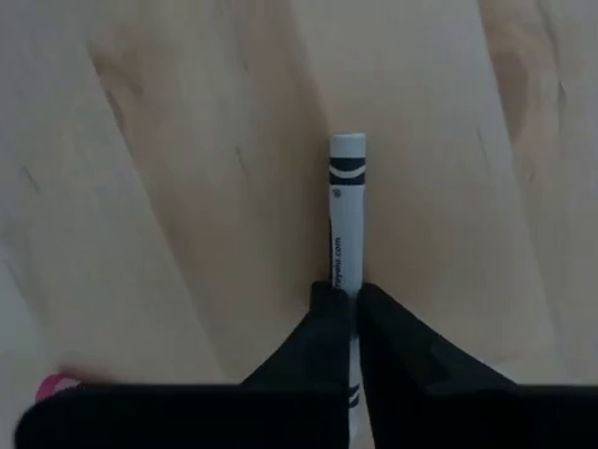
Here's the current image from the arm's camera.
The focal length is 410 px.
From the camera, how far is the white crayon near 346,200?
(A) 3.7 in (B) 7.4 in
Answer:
A
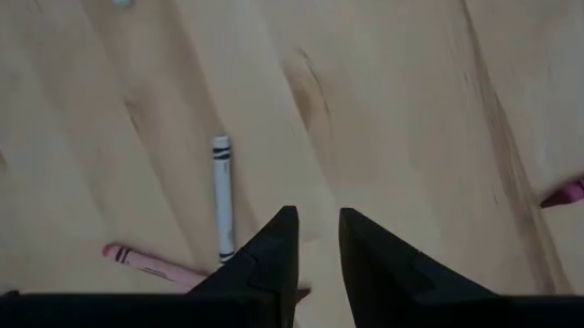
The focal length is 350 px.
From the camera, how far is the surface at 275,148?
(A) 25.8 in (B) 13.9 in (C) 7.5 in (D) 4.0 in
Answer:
C
